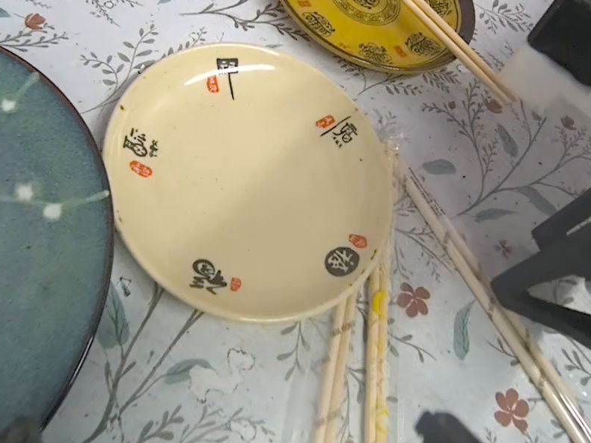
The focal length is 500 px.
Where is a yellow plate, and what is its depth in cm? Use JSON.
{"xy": [243, 153], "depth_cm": 26.9}
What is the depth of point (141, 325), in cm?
21.9
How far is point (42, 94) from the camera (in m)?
0.237
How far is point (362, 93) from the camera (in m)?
0.315
